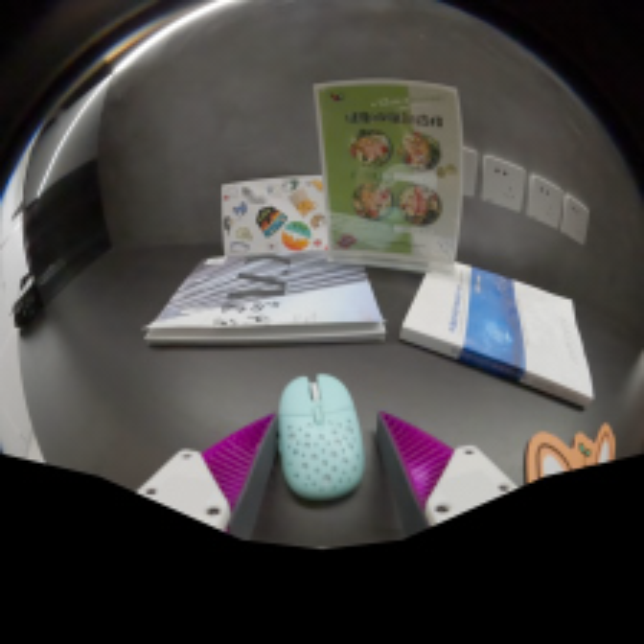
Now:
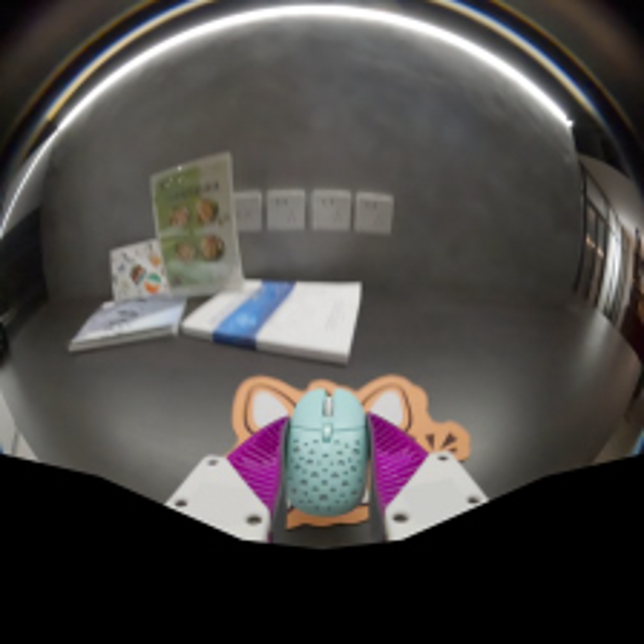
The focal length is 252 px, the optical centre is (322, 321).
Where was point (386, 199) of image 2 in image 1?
[584, 208]
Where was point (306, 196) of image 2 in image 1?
[526, 176]
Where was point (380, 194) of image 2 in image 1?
[580, 201]
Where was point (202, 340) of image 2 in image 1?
[436, 353]
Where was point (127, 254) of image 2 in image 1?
[253, 191]
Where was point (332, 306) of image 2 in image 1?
[561, 326]
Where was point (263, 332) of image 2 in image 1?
[527, 358]
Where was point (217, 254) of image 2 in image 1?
[427, 216]
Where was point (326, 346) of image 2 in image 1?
[580, 387]
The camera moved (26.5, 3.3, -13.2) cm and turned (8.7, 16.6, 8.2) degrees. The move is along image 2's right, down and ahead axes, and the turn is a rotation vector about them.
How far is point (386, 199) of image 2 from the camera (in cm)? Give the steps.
Match in image 1: (584, 208)
Lens distortion: too large to triangulate
Estimated depth ≈ 52.7 cm
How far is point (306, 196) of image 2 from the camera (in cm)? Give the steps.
Match in image 1: (526, 176)
Lens distortion: too large to triangulate
Estimated depth ≈ 52.8 cm
